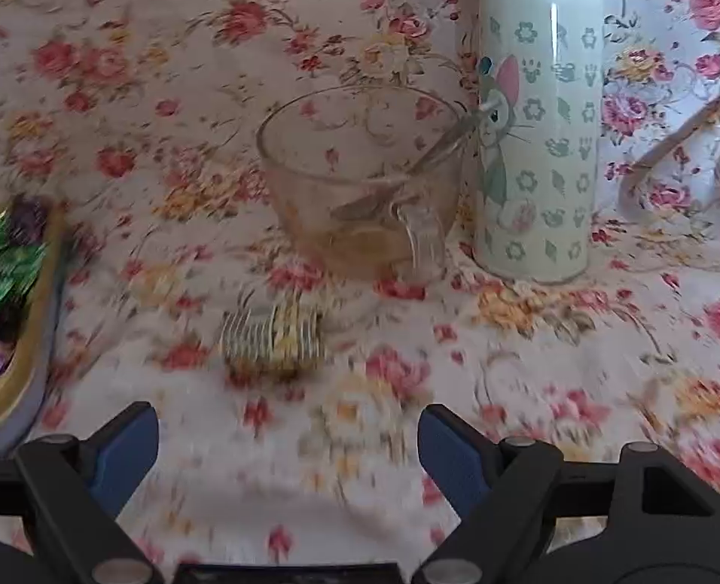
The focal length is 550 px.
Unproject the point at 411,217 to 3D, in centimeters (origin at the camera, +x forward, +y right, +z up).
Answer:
(25.0, 2.3, 3.3)

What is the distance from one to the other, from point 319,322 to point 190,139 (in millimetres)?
158

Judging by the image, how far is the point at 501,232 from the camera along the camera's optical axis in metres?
0.28

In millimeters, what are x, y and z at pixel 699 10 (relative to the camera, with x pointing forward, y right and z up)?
(225, 181, 141)

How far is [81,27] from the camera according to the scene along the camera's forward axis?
9.81 inches

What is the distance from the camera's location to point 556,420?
208mm

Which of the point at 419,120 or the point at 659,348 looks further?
the point at 419,120

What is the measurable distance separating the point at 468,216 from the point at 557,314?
10.4 centimetres

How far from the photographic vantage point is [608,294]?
25.5 centimetres

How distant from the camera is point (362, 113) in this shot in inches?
12.33

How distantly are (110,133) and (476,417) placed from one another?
0.885ft

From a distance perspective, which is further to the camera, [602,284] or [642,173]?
[642,173]

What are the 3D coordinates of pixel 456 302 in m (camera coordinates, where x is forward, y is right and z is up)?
(0.261, 0.045, -0.005)

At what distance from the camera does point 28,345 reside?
0.709 feet

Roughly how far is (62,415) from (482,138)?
0.24 m

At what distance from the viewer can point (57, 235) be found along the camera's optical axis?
0.29 metres

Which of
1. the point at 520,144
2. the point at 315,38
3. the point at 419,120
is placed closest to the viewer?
the point at 520,144

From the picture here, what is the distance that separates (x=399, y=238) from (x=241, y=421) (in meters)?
0.11

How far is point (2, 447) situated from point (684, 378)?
0.29 metres

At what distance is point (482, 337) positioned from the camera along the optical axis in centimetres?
24.2

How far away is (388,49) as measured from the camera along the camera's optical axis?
305mm

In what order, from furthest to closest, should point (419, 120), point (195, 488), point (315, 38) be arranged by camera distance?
point (419, 120)
point (315, 38)
point (195, 488)

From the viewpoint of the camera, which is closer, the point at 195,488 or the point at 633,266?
the point at 195,488
